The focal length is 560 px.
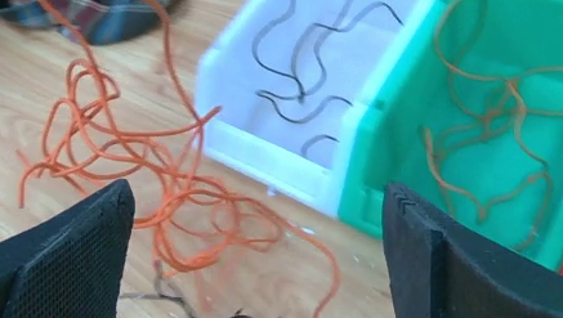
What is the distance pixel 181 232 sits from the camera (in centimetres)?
39.8

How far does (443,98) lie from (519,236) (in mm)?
110

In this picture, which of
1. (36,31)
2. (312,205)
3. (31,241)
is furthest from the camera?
(36,31)

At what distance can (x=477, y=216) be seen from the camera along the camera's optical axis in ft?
1.147

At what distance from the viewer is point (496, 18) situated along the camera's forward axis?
36.1 centimetres

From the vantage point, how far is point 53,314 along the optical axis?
0.097m

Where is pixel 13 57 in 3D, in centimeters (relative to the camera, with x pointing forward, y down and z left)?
(53.5, -10.0, 26.2)

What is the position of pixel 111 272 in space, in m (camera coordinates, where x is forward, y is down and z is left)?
(0.130, 0.026, 0.039)

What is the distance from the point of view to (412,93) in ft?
1.112

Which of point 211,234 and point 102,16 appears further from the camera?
point 102,16

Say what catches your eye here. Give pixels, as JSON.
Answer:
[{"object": "orange cable", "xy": [77, 63]}]

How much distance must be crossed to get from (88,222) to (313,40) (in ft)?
1.120

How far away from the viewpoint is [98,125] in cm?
46.2

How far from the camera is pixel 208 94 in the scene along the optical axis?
1.223ft

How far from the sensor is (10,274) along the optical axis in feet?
0.278

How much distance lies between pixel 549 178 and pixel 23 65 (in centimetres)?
46.4

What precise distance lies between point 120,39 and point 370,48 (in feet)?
0.762

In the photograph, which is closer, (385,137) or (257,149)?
(385,137)
